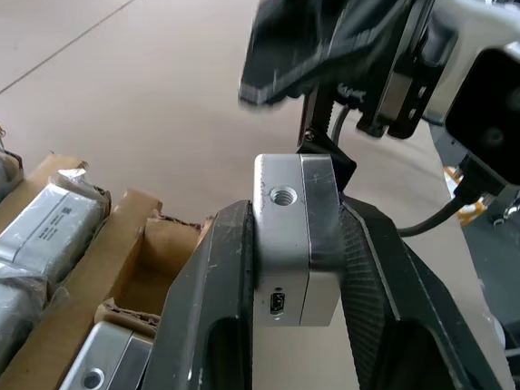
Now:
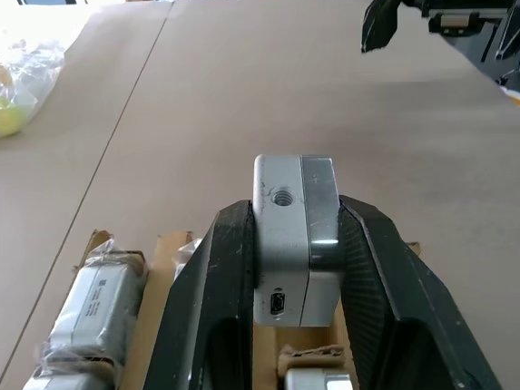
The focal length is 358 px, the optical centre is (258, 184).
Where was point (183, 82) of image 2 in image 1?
[167, 29]
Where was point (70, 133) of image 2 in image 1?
[26, 22]
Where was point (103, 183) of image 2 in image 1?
[34, 84]
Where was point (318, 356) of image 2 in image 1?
[135, 319]
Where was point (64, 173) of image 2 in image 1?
out of view
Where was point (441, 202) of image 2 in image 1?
hidden
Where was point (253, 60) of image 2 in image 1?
[244, 41]
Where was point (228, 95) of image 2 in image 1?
[202, 61]
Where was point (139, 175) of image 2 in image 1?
[74, 93]
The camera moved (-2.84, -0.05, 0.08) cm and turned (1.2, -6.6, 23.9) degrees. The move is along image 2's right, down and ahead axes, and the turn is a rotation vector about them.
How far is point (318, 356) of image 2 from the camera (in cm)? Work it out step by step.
Same point in image 1: (135, 319)
Lens distortion: small
With the camera's turn undone = (135, 319) rotated by (-1.2, 6.6, -23.9) degrees = (242, 354)
Parallax in x = 242 − 318 = -76 px
Pixels from centre = 242 − 258 = -16 px
Depth = (focal length × move right − pixels from centre × move ahead) / parallax = (358 × (-2.84) − (-16) × 0.08) / (-76) = (-1016.72 − (-1.28)) / (-76) = -1015.44 / (-76) = 13.4 cm
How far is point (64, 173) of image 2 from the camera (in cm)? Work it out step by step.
Same point in image 1: out of view, so can't triangulate
Estimated depth ≈ 28.7 cm
